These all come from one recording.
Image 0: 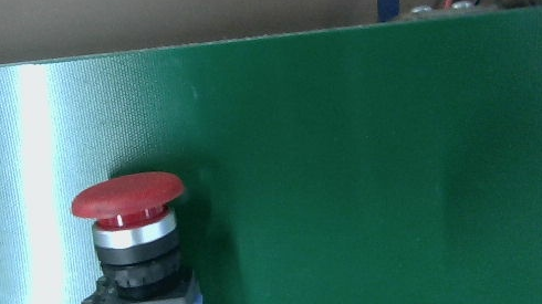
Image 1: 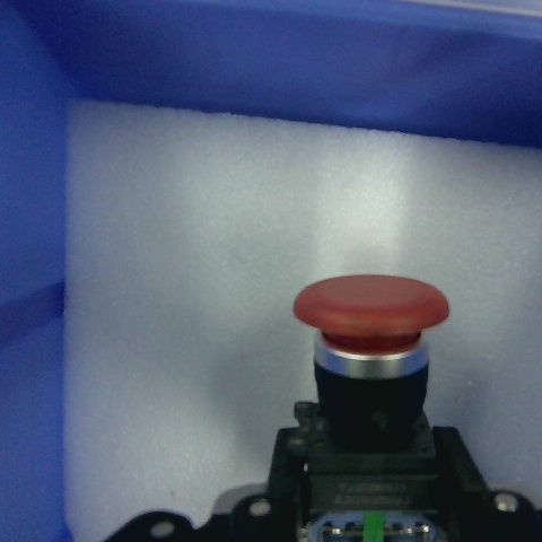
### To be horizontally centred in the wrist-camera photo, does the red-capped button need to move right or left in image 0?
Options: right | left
right

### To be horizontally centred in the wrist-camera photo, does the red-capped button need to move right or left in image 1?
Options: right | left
left

